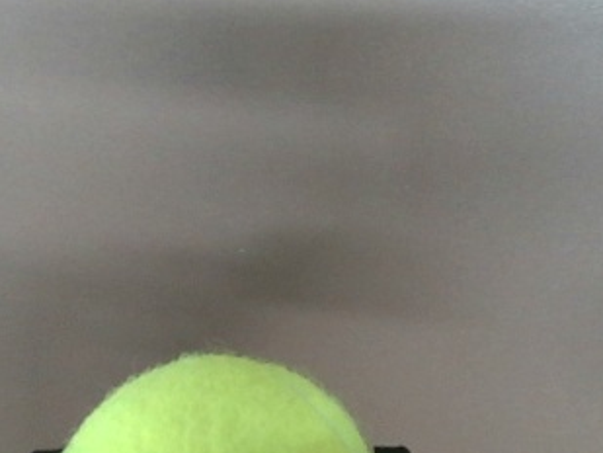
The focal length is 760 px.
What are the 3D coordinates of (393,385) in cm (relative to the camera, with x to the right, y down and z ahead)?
(3.7, 6.4, 31.0)

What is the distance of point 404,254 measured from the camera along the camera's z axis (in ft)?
0.959

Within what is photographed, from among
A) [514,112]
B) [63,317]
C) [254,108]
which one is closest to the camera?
[514,112]

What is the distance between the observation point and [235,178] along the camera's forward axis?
29.9 cm

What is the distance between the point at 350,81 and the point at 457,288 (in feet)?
0.290

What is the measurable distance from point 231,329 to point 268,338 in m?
0.016

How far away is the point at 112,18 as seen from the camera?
289mm

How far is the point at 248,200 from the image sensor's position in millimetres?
300

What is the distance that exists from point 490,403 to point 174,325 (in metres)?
0.134

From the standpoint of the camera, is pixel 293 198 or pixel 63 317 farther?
pixel 63 317

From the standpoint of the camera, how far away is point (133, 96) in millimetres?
297

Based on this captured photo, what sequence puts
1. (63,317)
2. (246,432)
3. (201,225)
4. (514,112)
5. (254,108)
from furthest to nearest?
1. (63,317)
2. (201,225)
3. (254,108)
4. (514,112)
5. (246,432)

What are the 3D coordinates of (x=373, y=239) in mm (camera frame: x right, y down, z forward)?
(27, 5, 293)

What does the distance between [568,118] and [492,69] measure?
0.031 m

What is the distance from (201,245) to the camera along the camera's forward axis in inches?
12.23

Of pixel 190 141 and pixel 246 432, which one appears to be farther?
pixel 190 141

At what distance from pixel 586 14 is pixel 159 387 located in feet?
0.642

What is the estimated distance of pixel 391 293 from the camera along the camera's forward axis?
298 mm

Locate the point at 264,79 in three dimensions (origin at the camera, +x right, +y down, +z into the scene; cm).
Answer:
(-1.4, -5.6, 28.3)

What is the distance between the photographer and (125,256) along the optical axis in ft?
1.052

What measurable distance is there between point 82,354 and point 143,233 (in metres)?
0.070

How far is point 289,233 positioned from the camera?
30.1 centimetres

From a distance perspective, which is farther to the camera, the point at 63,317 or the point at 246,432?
the point at 63,317
